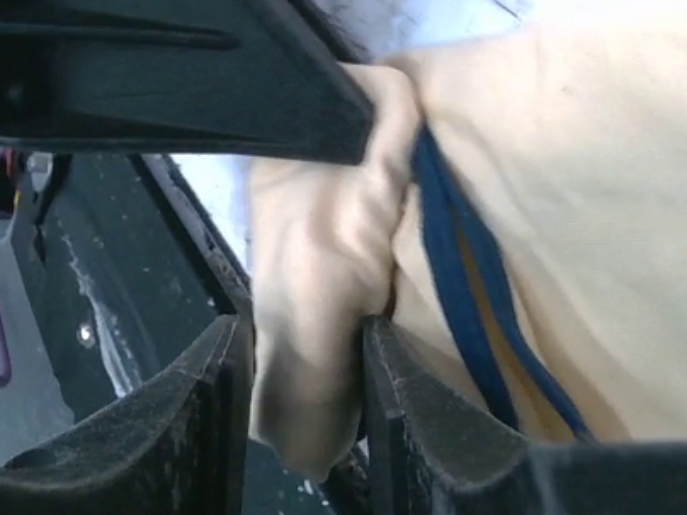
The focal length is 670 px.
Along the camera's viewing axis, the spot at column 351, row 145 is 14 cm out.
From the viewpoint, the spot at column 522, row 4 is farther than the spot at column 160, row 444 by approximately 6 cm.
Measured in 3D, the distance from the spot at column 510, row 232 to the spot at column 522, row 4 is 5 cm.
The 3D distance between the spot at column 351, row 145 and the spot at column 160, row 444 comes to 8 cm.
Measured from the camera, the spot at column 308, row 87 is 14 cm away.
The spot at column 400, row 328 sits 14 cm from the camera.
